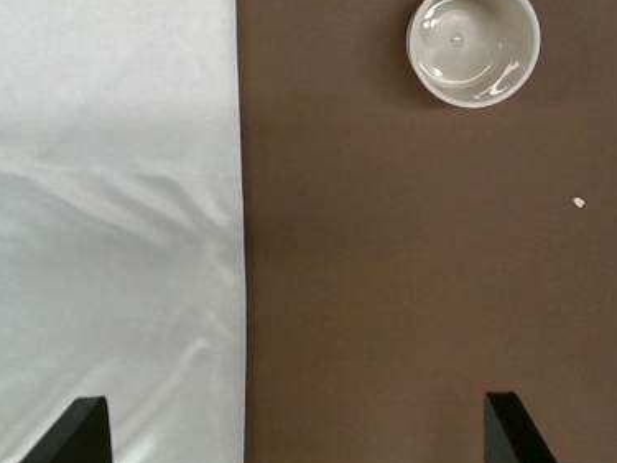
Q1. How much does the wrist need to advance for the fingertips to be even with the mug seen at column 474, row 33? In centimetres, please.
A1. Approximately 39.6 cm.

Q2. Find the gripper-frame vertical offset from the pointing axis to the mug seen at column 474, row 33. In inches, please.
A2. Shift 5.2 in up.

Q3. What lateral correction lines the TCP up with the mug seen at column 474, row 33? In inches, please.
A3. Looks like 5.0 in right.

